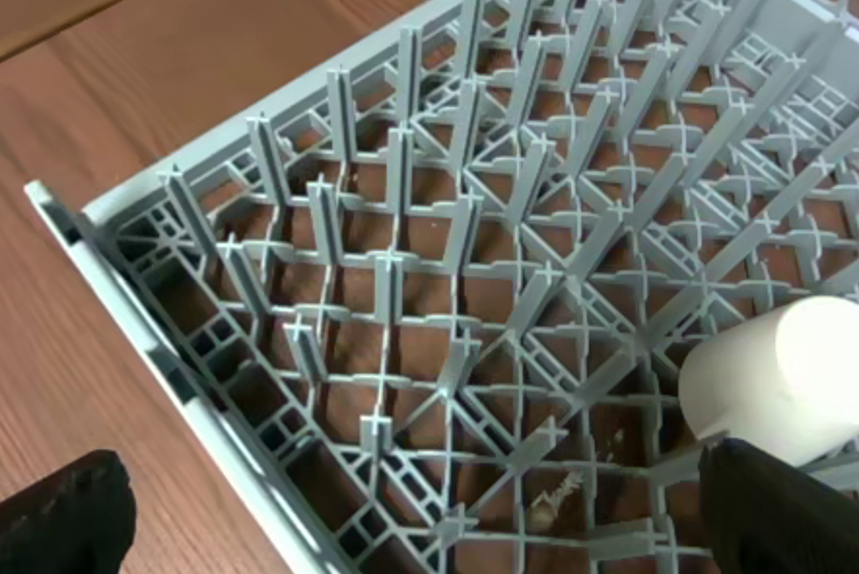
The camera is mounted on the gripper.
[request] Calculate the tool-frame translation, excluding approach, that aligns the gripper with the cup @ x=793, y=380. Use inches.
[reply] 6.5 inches to the right, then 3.6 inches down
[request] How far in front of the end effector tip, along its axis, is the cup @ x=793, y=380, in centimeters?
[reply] 14.6 centimeters
